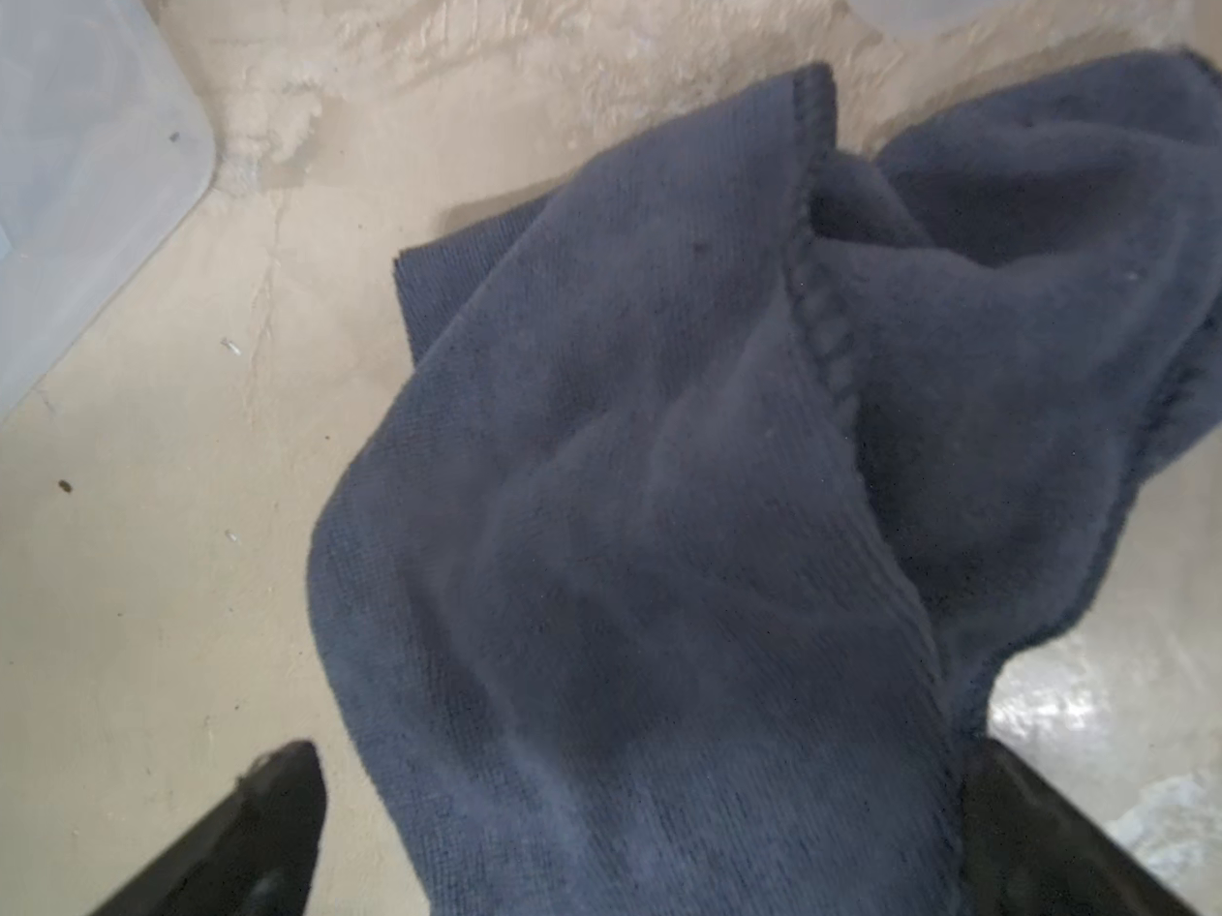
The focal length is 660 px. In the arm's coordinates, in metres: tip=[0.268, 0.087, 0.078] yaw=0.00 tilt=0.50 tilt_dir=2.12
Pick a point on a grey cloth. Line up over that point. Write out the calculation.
Grey cloth: pixel (552, 572)
Where the gripper would land: (664, 757)
Offset right in the image ≈ -0.023 m
Offset up in the image ≈ 0.024 m
Image right, in the arm's axes = (cos(yaw), sin(yaw)) = (cos(0.00), sin(0.00)) = (1.000, 0.000)
Image up, in the arm's axes = (-sin(yaw), cos(yaw)) = (0.000, 1.000)
Move = offset right × image right + offset up × image up = -0.023 × (1.000, 0.000) + 0.024 × (0.000, 1.000) = (-0.023, 0.024) m
New position = tip + move = (0.268, 0.087) + (-0.023, 0.024) = (0.245, 0.111) m
Length of the move = √((-0.023)² + 0.024²) = 0.033 m
Lined up already (within 0.02 m)? 0.033 ≥ 0.02, so no
